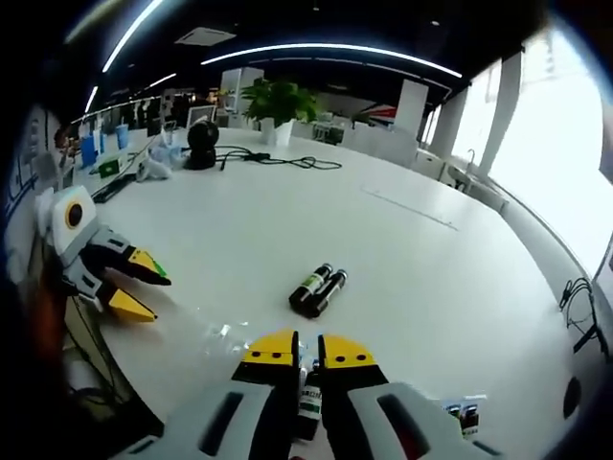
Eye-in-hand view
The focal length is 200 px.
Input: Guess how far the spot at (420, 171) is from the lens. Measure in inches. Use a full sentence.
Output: The distance from the camera to the spot at (420, 171) is 100.5 inches.
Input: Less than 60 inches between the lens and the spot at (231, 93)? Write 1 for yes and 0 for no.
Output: 0
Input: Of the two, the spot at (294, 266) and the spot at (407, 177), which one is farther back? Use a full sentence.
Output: For the spot at (294, 266) versus the spot at (407, 177), the deeper object is the spot at (407, 177).
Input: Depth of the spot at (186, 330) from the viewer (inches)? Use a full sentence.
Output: Along the camera's viewing axis, the spot at (186, 330) is 5.9 inches out.
